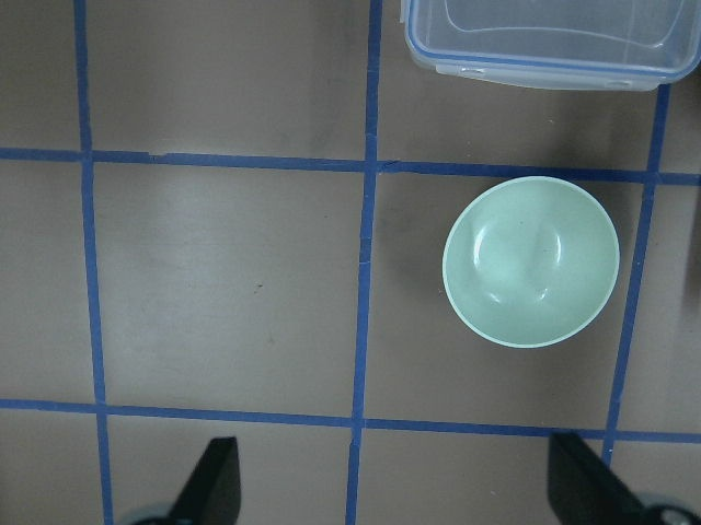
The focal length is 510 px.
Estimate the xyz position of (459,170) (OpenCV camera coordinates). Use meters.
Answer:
(0.091, -0.080, 0.430)

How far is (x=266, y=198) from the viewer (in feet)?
1.437

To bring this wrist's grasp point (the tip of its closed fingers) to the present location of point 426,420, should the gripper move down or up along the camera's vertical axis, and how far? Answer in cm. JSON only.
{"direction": "down", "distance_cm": 8.9}

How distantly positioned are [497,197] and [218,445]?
1.103 feet

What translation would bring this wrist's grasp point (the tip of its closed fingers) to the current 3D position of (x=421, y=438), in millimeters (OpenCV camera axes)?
(53, 106, 319)

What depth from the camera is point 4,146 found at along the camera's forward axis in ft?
1.426

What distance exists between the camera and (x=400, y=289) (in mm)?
451

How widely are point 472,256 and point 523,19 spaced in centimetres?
18.5

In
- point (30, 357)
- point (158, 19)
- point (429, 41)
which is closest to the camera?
point (429, 41)

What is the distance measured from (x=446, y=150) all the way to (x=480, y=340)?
0.172m

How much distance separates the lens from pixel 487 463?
483 millimetres

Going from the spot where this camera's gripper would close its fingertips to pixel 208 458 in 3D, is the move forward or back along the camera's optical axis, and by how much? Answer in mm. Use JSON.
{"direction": "back", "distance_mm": 30}

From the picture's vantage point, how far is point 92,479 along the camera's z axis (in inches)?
19.56

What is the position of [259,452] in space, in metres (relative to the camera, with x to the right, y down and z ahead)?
(-0.089, 0.180, 0.486)

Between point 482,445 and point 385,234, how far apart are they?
22.2 centimetres

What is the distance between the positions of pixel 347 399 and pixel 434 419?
0.273 ft

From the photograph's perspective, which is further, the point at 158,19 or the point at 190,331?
the point at 190,331

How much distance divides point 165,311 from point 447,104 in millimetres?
305

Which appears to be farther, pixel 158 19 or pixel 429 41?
pixel 158 19

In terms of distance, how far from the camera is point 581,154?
16.73 inches

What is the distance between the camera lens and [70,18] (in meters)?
0.414

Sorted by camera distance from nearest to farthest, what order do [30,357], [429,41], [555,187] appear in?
[429,41]
[555,187]
[30,357]

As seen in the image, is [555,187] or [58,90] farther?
[58,90]

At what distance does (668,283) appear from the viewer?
44.5cm

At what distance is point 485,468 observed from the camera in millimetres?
484

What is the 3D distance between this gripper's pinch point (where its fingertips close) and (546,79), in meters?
0.295

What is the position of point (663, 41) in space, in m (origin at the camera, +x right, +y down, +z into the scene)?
(0.207, -0.149, 0.336)
